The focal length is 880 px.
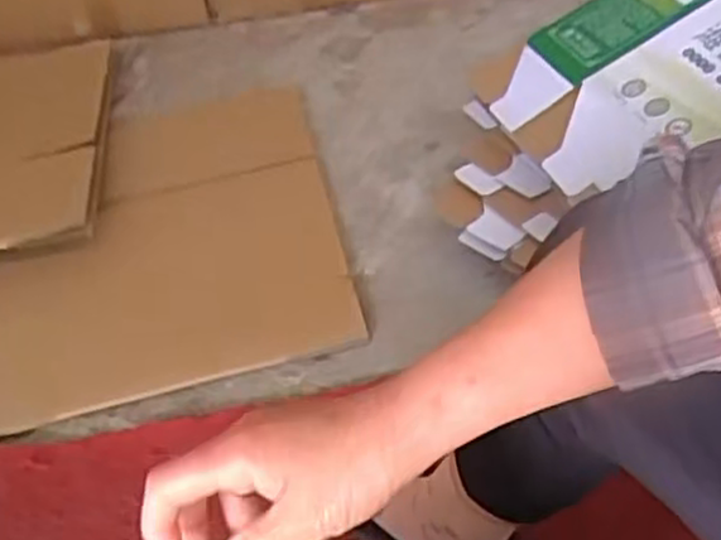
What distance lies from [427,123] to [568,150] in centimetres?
36.2

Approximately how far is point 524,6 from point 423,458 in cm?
127.9

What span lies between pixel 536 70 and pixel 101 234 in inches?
23.04

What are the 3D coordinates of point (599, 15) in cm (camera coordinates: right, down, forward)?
(29.6, -31.2, 107.9)

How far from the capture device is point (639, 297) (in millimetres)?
358

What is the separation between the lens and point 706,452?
1.373 feet

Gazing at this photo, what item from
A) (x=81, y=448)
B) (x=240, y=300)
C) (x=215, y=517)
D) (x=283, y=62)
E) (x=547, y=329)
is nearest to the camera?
(x=547, y=329)

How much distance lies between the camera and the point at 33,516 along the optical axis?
2.872 ft

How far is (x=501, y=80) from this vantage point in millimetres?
1327

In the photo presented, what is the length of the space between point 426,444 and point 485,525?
0.33 meters

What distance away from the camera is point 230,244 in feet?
4.01

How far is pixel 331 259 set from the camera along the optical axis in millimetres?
1255

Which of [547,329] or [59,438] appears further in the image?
[59,438]

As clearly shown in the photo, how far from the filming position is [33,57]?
1.56 meters

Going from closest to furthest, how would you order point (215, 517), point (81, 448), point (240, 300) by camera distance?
point (215, 517), point (81, 448), point (240, 300)

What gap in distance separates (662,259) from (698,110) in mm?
624

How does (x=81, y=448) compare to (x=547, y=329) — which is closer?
(x=547, y=329)

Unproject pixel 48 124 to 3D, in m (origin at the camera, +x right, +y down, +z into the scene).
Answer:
(-0.462, -0.216, 1.412)

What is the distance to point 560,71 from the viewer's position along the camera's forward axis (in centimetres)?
104.7

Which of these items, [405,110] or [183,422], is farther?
[405,110]

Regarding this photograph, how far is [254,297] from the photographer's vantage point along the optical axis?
1.26 metres

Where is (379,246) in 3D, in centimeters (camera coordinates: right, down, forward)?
(2.7, -2.9, 112.3)
